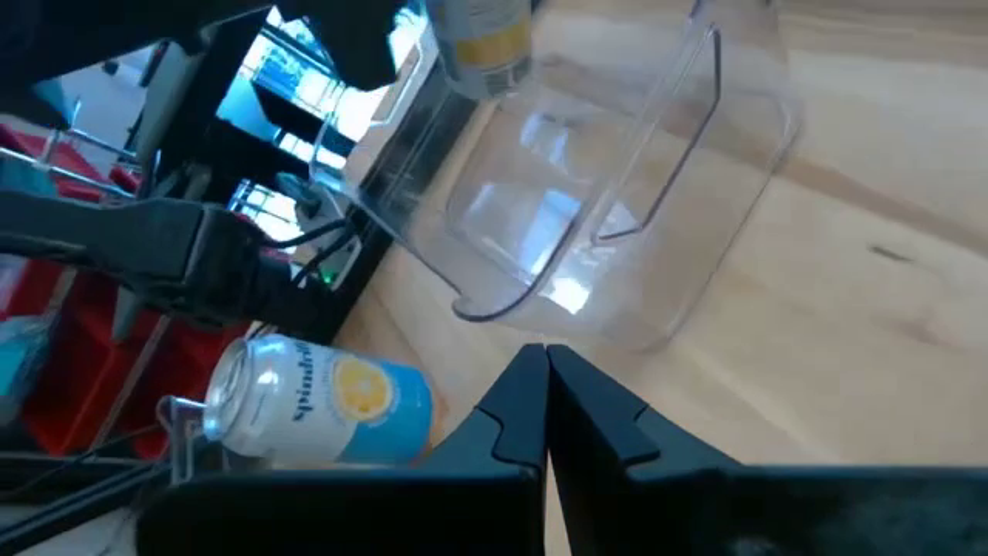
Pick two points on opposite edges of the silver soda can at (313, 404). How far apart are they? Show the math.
Physical size ≈ 13.0 cm
Opposite edges: (209, 386), (431, 425)
Size in pixels = √((431 − 209)² + (425 − 386)²) = 225 px
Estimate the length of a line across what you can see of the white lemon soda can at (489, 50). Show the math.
Physical size ≈ 4.9 cm
Opposite edges: (439, 50), (530, 50)
Size in pixels = 530 − 439 = 91 px
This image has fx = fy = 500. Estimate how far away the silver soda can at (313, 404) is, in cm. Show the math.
Distance = focal length × physical size ÷ size in pixels = 500 × 13.0 ÷ 225 = 28.9 cm
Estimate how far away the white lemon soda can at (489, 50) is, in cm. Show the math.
Distance = focal length × physical size ÷ size in pixels = 500 × 4.9 ÷ 91 = 26.9 cm
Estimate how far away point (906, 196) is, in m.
0.19
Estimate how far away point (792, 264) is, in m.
0.21
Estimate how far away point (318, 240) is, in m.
0.49
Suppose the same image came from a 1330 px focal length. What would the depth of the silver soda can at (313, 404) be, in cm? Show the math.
Distance = focal length × physical size ÷ size in pixels = 1330 × 13.0 ÷ 225 = 76.8 cm
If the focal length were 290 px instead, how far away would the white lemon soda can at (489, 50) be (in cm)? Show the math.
Distance = focal length × physical size ÷ size in pixels = 290 × 4.9 ÷ 91 = 15.6 cm
